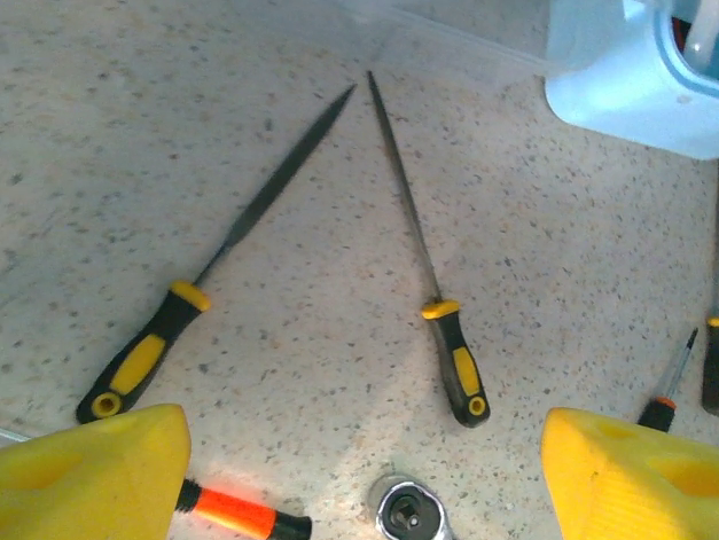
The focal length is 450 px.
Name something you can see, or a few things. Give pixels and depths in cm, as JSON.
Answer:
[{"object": "orange handle", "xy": [232, 515], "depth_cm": 17.2}]

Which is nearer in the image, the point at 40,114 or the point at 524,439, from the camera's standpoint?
the point at 40,114

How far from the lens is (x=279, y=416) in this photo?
0.190 meters

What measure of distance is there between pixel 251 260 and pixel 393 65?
114 millimetres

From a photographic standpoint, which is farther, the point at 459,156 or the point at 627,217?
the point at 627,217

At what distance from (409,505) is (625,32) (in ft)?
0.694

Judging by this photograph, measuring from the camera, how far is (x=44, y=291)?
0.529 feet

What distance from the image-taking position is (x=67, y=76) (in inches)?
6.45

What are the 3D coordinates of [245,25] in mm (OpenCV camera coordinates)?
(-48, -103, 187)

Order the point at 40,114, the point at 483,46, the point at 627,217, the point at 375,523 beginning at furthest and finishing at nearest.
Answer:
1. the point at 627,217
2. the point at 483,46
3. the point at 375,523
4. the point at 40,114

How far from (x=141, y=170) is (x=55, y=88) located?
0.041 m

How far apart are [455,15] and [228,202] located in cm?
14.8

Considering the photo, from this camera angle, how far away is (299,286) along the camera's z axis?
194 mm

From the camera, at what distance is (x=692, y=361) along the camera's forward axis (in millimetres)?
280

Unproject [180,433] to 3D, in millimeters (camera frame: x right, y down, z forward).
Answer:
(-37, 34, 91)

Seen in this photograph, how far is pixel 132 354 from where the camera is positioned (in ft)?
0.520

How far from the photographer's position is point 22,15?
159 mm

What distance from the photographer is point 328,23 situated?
0.199 meters
